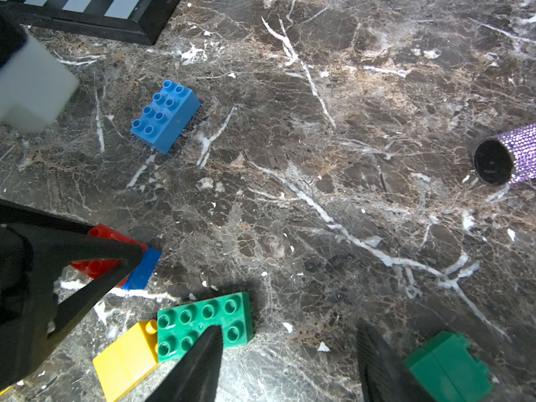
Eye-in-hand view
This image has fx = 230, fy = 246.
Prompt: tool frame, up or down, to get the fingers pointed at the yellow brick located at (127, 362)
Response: In the gripper frame, the vertical direction toward the yellow brick located at (127, 362) is down.

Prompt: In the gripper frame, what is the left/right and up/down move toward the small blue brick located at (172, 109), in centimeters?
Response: The sideways and vertical offset from the gripper's axis to the small blue brick located at (172, 109) is 11.2 cm to the left and 6.8 cm up.

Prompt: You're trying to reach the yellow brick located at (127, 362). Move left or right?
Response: The lateral correction needed for the yellow brick located at (127, 362) is to the left.

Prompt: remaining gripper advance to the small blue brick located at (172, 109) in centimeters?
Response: Along the gripper's pointing direction, the small blue brick located at (172, 109) lies ahead of the fingertips by 17.1 cm.

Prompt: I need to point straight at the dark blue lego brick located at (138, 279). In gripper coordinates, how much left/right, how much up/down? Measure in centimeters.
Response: Aligning the claw with the dark blue lego brick located at (138, 279) in the gripper's frame takes 11.7 cm to the left and 4.0 cm down.

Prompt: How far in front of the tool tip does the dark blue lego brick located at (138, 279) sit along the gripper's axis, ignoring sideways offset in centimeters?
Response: Depth-wise, along the approach, the dark blue lego brick located at (138, 279) lies in front of the fingers by 7.1 cm.

